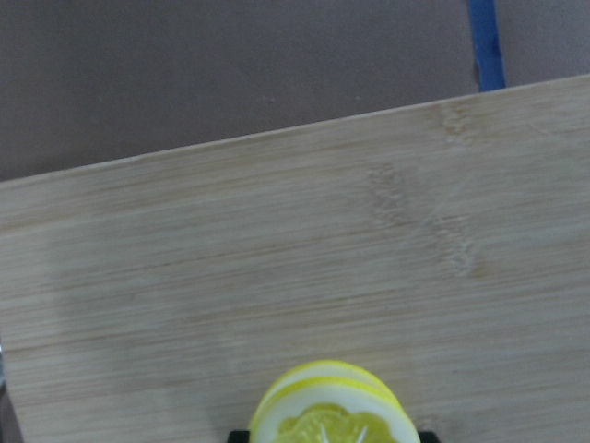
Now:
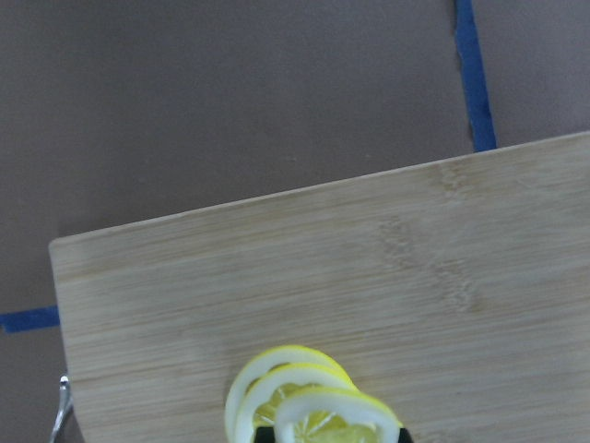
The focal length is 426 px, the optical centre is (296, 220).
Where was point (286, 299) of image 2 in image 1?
[257, 259]
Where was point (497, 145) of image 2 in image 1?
[507, 86]
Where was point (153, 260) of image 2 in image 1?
[102, 211]
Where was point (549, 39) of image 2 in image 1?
out of view
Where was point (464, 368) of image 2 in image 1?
[462, 342]
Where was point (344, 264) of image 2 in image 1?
[326, 219]
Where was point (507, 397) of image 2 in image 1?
[511, 376]
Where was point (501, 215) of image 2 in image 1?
[510, 165]
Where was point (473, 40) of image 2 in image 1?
out of view
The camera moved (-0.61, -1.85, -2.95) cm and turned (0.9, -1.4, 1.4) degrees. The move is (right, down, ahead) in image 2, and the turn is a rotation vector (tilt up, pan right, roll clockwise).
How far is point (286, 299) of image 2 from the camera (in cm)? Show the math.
Match in image 1: (257, 259)
Lens distortion: small
With the camera's turn undone = (257, 259) rotated by (-0.9, 1.4, -1.4) degrees = (268, 266)
Shift in y = 266 - 299 = -33 px
Pixels from centre = 266 - 220 = 46 px
Depth = (focal length * move down - pixels from centre * move ahead) / shift = (426 * (-1.85) - 46 * (-2.95)) / (-33) = (-788.1 - (-135.7)) / (-33) = -652.4 / (-33) = 19.8 cm
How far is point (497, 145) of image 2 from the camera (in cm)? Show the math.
Match in image 1: (507, 86)
Lens distortion: small
With the camera's turn undone = (507, 86) rotated by (-0.9, 1.4, -1.4) degrees = (516, 86)
Shift in y = 86 - 145 = -59 px
Pixels from centre = 86 - 220 = -134 px
Depth = (focal length * move down - pixels from centre * move ahead) / shift = (426 * (-1.85) - (-134) * (-2.95)) / (-59) = (-788.1 - 395.3) / (-59) = -1183.4 / (-59) = 20.1 cm
